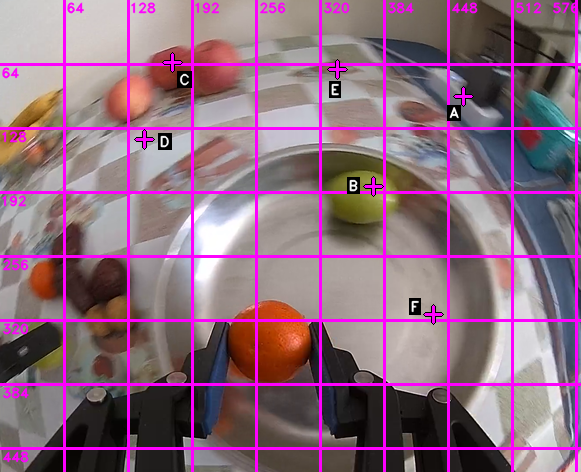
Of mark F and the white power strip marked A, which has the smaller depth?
Mark F.

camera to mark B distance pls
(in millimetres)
Around 179 millimeters.

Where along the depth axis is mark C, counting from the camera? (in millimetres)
Around 297 millimeters.

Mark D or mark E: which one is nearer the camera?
Mark D.

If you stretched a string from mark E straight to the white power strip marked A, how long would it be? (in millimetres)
Around 179 millimeters.

